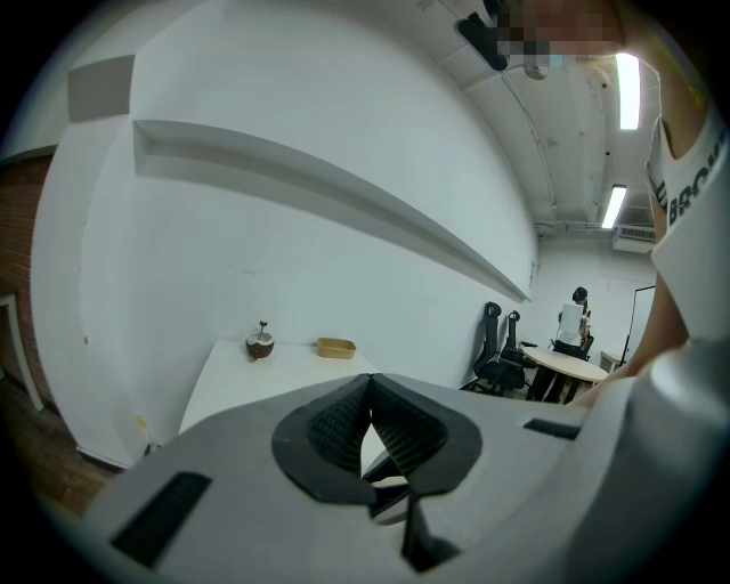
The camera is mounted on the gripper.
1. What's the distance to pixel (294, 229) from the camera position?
646 millimeters
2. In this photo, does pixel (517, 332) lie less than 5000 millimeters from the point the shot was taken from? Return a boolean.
true
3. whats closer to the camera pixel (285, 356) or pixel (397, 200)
pixel (285, 356)
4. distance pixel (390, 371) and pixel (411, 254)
748 millimeters
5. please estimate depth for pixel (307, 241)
681 millimeters
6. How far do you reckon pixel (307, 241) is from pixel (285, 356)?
469 millimeters
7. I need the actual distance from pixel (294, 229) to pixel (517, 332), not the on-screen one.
4024 millimeters
